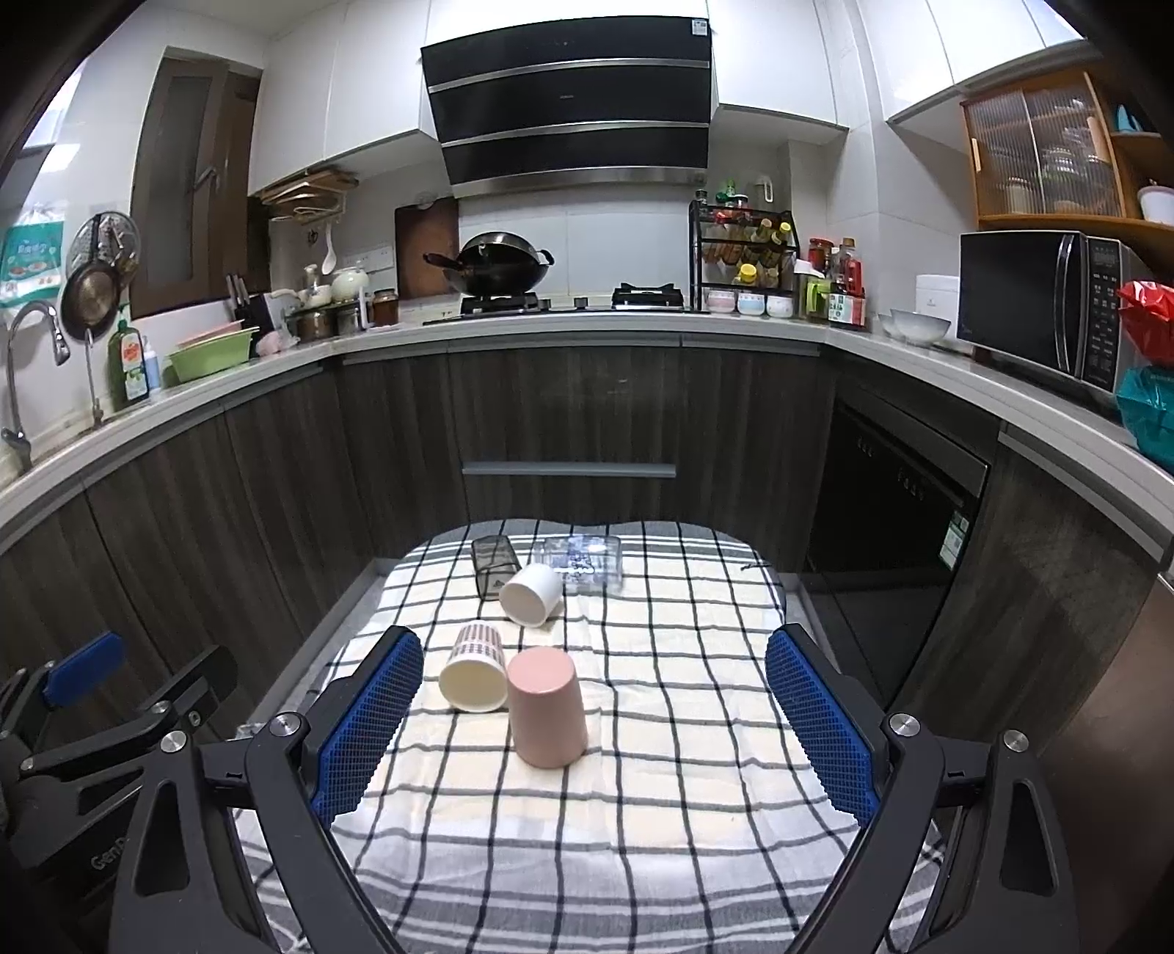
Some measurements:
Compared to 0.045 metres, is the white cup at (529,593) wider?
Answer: Yes.
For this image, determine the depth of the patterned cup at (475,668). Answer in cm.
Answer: The patterned cup at (475,668) has a depth from the camera of 42.0 centimetres.
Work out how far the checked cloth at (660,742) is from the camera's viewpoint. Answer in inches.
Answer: The distance between the lens and the checked cloth at (660,742) is 15.8 inches.
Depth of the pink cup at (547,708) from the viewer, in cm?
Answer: Looking through the camera, the pink cup at (547,708) is about 34.6 centimetres away.
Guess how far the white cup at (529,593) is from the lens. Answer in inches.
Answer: The white cup at (529,593) sits 21.4 inches from the camera.
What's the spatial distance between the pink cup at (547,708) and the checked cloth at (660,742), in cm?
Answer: The 3D distance between the pink cup at (547,708) and the checked cloth at (660,742) comes to 13.7 centimetres.
